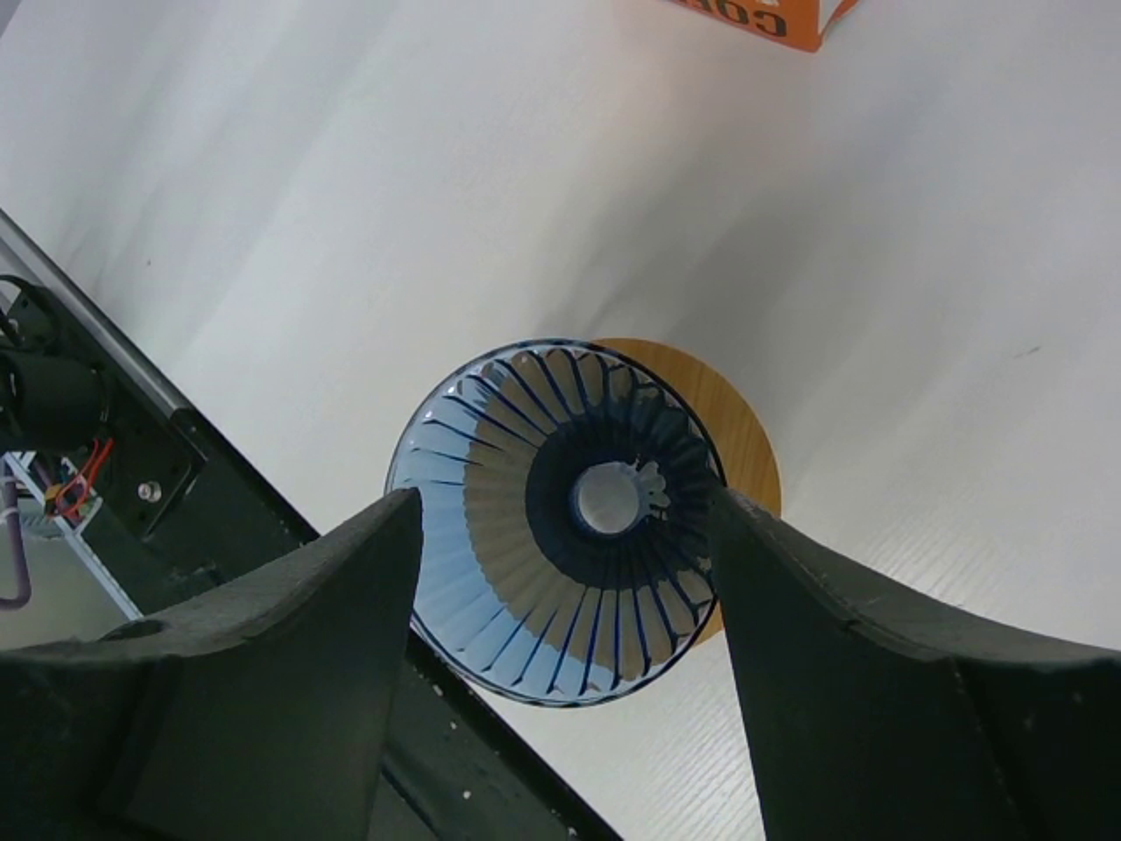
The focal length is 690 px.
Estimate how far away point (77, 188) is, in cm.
48.3
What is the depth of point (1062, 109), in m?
0.31
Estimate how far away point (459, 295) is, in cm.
39.1
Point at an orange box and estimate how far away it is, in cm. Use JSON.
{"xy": [799, 30], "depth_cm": 32.2}
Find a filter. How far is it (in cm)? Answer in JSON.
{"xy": [566, 473], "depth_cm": 24.5}
